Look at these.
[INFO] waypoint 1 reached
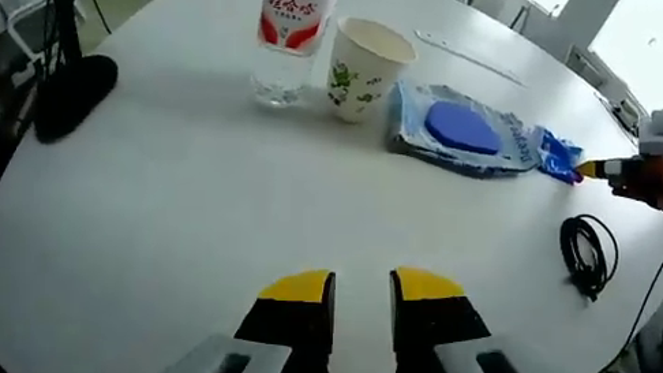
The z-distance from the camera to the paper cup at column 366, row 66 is twenty-two centimetres.
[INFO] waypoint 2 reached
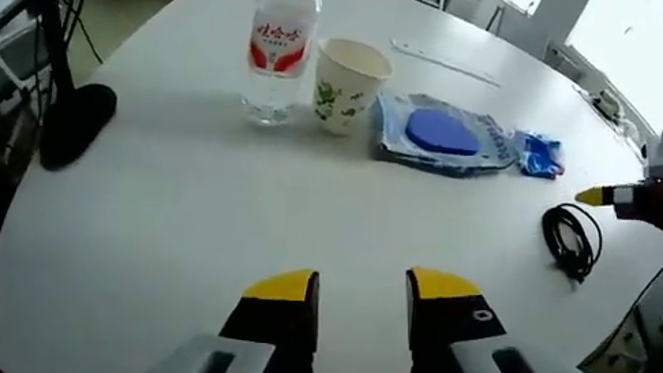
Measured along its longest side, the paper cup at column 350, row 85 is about nine centimetres.
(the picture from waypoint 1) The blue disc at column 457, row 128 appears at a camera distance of thirty-one centimetres.
